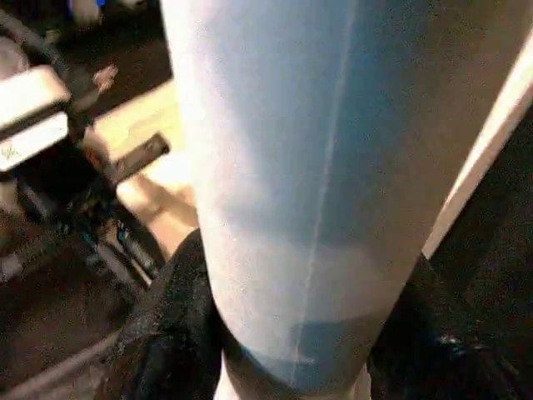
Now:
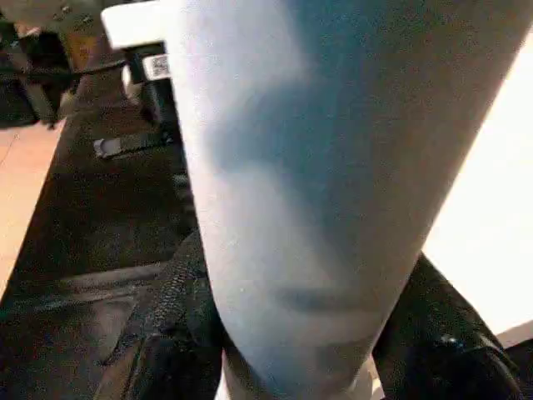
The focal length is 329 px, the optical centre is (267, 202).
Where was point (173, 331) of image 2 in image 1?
on the gripper
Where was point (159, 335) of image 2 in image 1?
on the gripper
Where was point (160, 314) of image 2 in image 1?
on the gripper
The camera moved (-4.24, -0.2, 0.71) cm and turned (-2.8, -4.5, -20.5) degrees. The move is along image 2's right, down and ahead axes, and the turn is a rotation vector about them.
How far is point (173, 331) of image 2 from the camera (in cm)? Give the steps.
In image 1: it moves with the camera, so can't triangulate
Depth ≈ 6.7 cm
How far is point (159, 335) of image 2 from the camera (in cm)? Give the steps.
In image 1: it moves with the camera, so can't triangulate
Depth ≈ 6.6 cm
